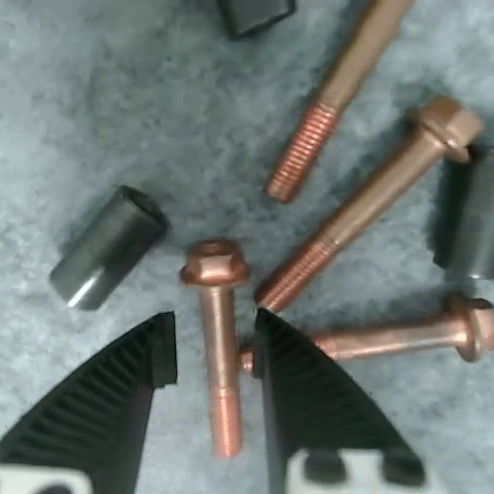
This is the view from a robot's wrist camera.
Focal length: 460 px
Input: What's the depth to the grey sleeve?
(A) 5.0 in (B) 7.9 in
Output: A
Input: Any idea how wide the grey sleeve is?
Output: 0.7 in.
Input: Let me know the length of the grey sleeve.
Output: 1.5 in.
